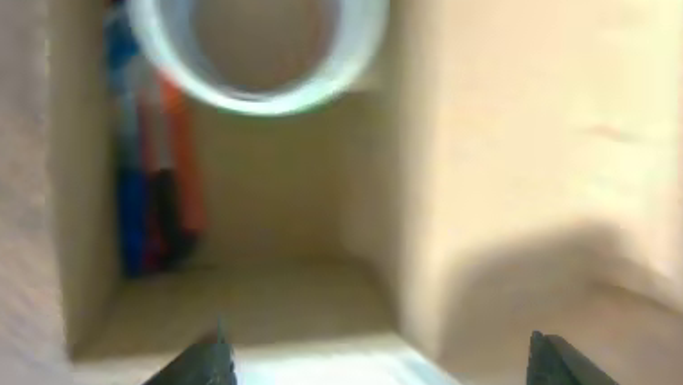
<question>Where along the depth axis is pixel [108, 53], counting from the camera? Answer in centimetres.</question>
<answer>28.0 cm</answer>
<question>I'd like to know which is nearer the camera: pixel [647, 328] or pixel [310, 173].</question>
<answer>pixel [310, 173]</answer>
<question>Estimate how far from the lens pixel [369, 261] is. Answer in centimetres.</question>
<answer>31.7 cm</answer>
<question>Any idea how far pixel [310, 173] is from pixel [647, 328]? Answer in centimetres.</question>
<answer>23.7 cm</answer>
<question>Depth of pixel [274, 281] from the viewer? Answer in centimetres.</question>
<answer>29.9 cm</answer>
